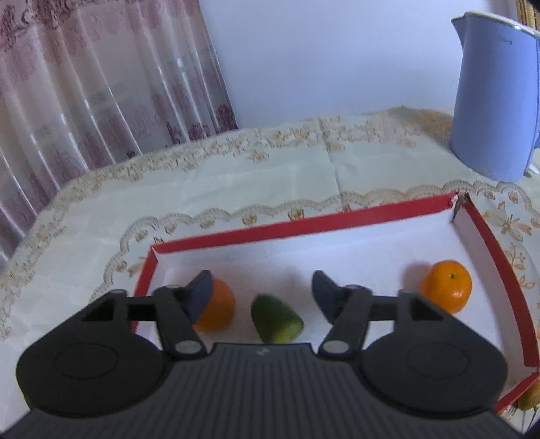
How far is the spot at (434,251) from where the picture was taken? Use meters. 0.192 m
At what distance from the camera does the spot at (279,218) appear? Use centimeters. 27.7 cm
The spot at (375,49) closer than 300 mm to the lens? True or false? false
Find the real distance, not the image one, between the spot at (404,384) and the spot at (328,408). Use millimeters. 19 mm
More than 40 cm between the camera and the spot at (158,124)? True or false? true
